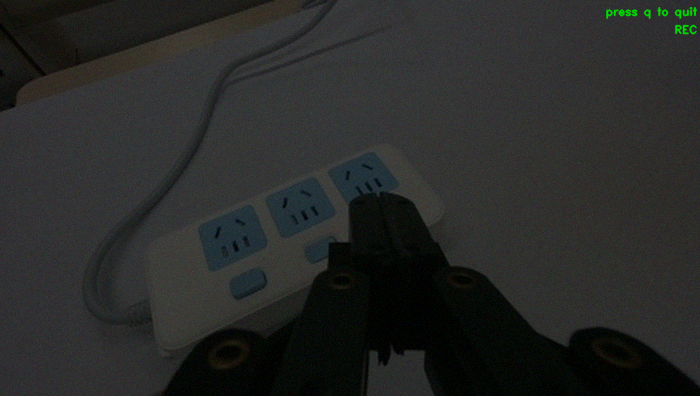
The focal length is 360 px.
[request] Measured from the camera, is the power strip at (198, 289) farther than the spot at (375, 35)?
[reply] no
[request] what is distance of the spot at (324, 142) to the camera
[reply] ~28.7 cm
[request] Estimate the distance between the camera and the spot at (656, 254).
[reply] ~20.9 cm
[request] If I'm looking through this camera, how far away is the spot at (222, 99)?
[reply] ~33.4 cm
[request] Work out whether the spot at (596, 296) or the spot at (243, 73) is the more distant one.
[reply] the spot at (243, 73)
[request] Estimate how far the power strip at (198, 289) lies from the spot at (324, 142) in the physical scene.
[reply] ~14.8 cm
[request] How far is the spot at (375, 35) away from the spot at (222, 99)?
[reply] ~17.4 cm
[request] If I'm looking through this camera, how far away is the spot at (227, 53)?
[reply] ~38.2 cm
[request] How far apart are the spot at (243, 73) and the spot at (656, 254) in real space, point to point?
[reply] ~35.9 cm
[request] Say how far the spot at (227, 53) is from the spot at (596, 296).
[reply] ~38.8 cm
